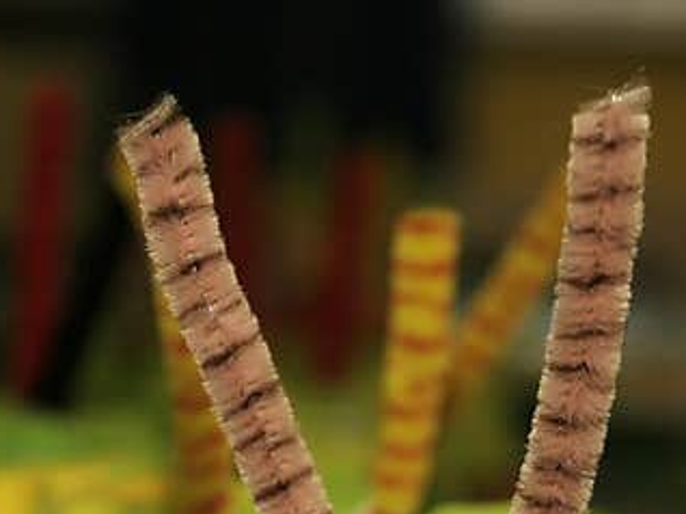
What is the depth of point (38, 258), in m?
0.965
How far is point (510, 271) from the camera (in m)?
0.792
